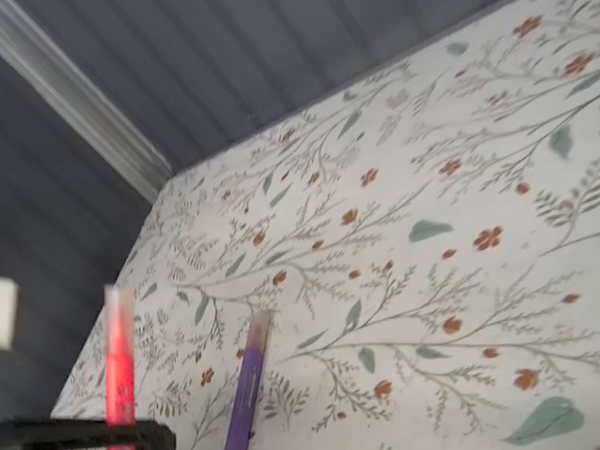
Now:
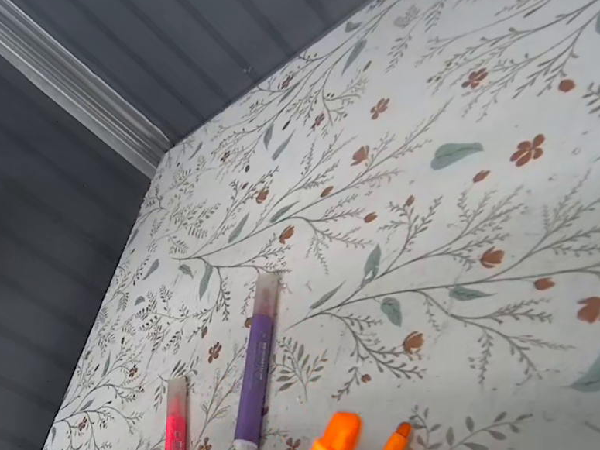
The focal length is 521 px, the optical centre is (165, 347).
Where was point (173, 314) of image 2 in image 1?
[169, 336]
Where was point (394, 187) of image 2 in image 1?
[376, 250]
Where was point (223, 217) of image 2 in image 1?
[221, 252]
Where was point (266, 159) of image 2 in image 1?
[264, 204]
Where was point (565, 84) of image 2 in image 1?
[521, 187]
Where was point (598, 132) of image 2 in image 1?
[543, 233]
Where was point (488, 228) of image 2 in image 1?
[451, 299]
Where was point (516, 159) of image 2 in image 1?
[478, 244]
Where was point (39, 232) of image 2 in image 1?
[43, 244]
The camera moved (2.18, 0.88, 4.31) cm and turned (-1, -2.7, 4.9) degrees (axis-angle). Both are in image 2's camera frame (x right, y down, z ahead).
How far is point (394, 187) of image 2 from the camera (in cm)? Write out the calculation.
Match in image 1: (376, 250)
Lens distortion: small, but non-square pixels can throw off triangulation
Depth ≈ 34.1 cm
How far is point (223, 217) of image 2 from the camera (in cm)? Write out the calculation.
Match in image 1: (221, 252)
Lens distortion: small, but non-square pixels can throw off triangulation
Depth ≈ 52.2 cm
